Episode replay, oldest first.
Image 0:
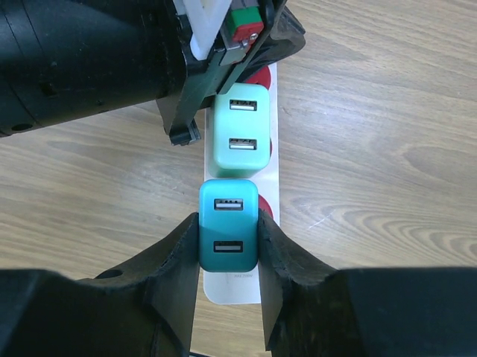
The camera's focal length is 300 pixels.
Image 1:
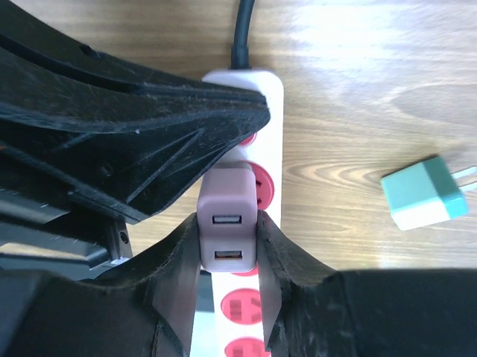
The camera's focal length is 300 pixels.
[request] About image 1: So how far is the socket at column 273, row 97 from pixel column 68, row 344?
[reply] 13.7 centimetres
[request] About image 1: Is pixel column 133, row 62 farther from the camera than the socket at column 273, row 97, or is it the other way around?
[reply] pixel column 133, row 62
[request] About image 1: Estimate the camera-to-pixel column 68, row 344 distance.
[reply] 3.7 centimetres
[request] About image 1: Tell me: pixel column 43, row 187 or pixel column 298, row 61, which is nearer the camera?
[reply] pixel column 43, row 187
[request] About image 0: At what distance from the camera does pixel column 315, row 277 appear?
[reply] 6.9 centimetres
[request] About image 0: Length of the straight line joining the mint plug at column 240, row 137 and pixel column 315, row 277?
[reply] 6.3 centimetres
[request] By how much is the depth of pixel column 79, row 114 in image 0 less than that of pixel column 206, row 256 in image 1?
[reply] 2.8 centimetres
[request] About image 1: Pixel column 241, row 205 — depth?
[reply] 12.7 centimetres
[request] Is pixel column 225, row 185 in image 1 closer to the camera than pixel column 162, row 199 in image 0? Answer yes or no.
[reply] yes
